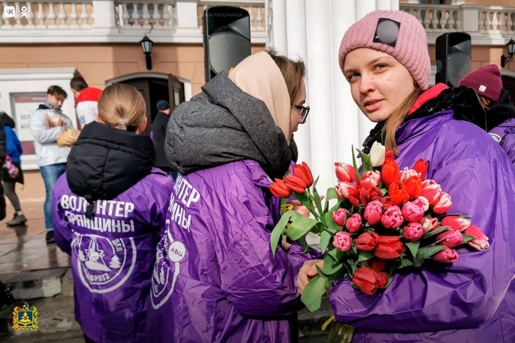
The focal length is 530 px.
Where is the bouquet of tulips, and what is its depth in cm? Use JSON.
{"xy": [372, 222], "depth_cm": 117.8}
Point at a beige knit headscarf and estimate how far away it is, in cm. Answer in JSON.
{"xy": [265, 87], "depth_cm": 157.5}
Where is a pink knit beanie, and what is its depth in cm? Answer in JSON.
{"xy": [392, 41], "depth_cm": 143.9}
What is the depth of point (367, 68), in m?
1.48
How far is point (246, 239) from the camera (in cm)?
145.0
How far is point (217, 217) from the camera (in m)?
1.50
